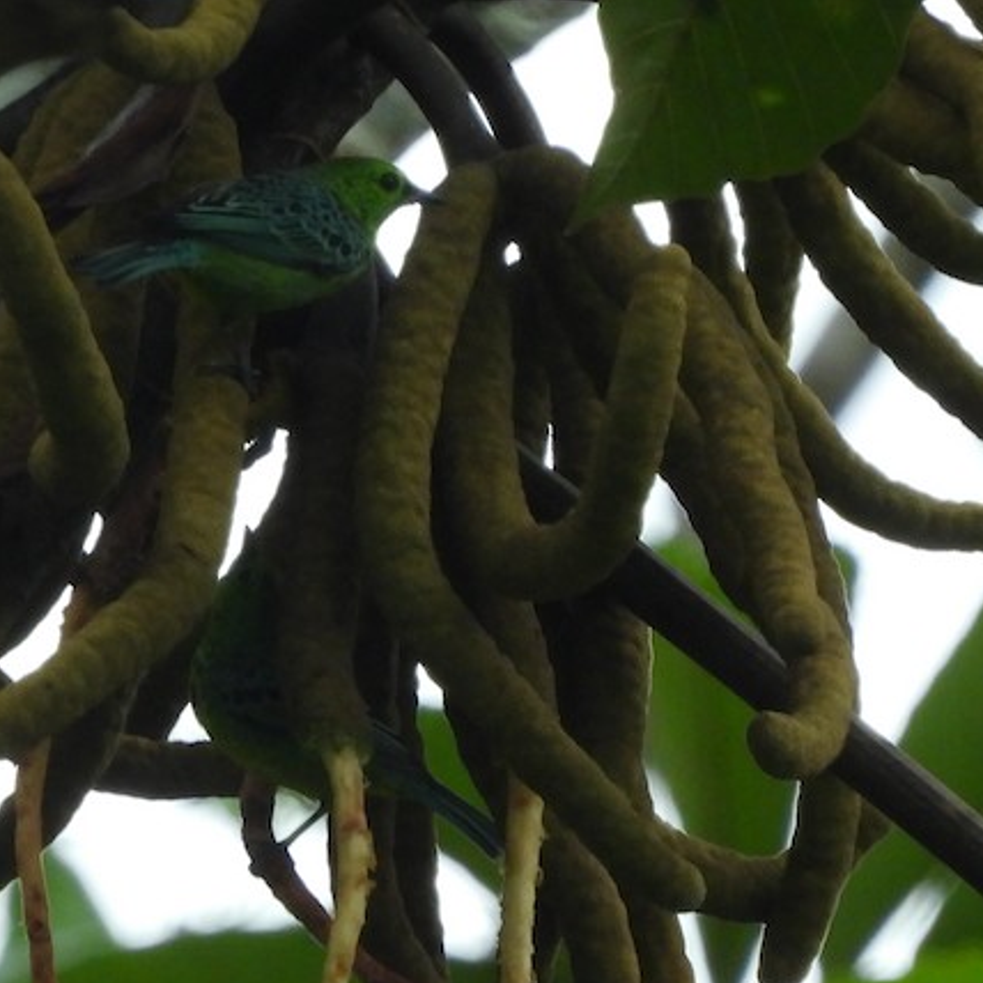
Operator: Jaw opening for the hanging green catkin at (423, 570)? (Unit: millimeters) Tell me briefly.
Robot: The span of the hanging green catkin at (423, 570) from edge to edge is 20 millimeters.
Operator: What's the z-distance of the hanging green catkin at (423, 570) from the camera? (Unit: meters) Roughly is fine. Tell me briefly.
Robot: In camera coordinates, the hanging green catkin at (423, 570) has a depth of 1.21 meters.
